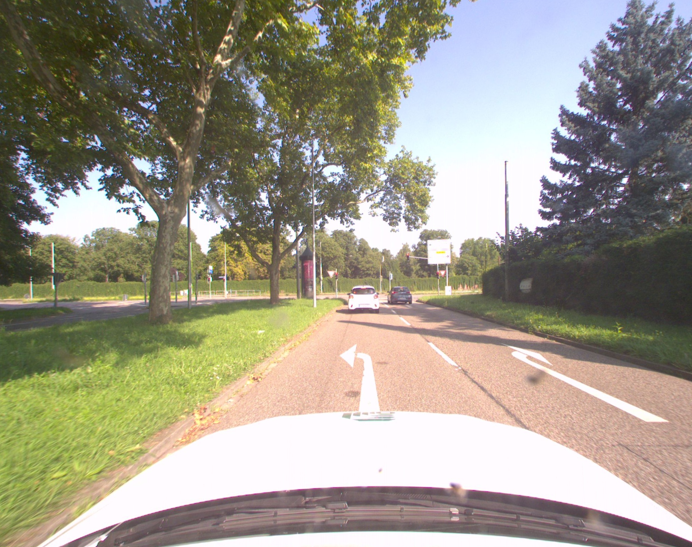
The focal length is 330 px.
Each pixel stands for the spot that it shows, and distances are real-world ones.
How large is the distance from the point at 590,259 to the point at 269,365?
13059 mm

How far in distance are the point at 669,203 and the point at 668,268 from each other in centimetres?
512

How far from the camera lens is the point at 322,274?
6855 cm

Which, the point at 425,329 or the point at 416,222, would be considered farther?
the point at 416,222

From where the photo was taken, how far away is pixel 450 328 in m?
11.1

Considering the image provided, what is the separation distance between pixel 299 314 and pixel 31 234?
28052mm

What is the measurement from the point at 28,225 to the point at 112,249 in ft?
168

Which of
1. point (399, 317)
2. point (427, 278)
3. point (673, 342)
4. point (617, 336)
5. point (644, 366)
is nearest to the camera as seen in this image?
point (644, 366)

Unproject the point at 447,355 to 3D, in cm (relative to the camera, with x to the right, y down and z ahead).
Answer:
(219, 174, 674)

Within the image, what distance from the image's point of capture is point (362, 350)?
755cm

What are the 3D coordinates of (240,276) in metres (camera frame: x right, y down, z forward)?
(-21.26, 0.75, 67.91)

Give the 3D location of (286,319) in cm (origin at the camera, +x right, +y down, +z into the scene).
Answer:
(-215, 169, 1200)

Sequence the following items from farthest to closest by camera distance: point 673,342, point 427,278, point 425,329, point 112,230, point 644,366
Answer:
point 112,230 > point 427,278 > point 425,329 > point 673,342 > point 644,366

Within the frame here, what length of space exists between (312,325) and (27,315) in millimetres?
20011

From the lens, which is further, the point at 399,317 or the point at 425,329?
the point at 399,317

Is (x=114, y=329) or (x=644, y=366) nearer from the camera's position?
(x=644, y=366)

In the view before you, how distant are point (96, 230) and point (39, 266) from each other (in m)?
58.5

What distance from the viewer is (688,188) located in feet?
47.2

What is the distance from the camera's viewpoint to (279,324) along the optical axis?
10.5 m

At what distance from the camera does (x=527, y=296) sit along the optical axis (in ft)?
60.6

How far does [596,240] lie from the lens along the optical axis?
13.5 m

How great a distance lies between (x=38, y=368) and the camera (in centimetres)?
521

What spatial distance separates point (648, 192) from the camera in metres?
12.8
